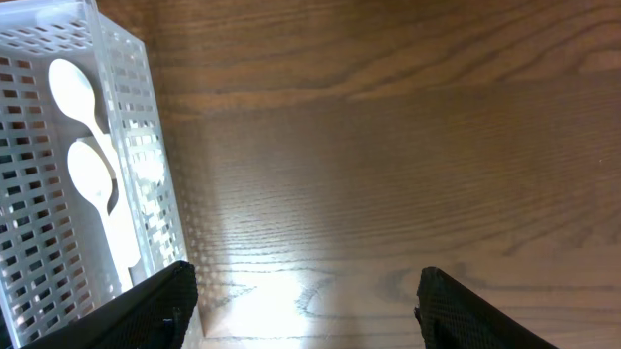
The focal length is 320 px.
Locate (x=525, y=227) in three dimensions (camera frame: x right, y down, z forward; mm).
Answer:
(223, 55, 337)

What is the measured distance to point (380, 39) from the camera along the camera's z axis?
0.302 meters

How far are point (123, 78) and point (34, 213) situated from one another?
0.494 feet

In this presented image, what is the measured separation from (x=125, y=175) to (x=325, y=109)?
0.181 metres

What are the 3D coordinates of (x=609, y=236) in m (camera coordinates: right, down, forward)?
(0.311, 0.065, 0.340)

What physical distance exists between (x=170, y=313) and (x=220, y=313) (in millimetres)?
292

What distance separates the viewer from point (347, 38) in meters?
0.302

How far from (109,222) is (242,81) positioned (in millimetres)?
192

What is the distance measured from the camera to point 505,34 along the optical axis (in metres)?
0.304

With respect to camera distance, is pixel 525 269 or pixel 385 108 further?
pixel 525 269

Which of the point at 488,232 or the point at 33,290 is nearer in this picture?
the point at 33,290

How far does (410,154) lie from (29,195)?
0.350 m

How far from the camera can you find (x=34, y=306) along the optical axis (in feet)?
0.884

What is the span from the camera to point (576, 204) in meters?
0.334

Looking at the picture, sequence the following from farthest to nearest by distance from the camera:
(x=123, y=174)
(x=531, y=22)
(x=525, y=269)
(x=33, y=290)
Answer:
(x=525, y=269) → (x=531, y=22) → (x=33, y=290) → (x=123, y=174)

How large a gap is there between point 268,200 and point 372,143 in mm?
118

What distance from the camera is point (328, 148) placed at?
0.319 m

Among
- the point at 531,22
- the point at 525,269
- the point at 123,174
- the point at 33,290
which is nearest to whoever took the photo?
the point at 123,174

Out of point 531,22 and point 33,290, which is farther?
point 531,22

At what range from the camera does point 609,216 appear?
0.336 metres

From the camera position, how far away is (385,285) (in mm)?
346

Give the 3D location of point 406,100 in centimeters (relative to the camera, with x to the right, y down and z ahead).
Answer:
(9.2, -7.2, 31.3)

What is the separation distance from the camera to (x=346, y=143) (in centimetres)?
31.9
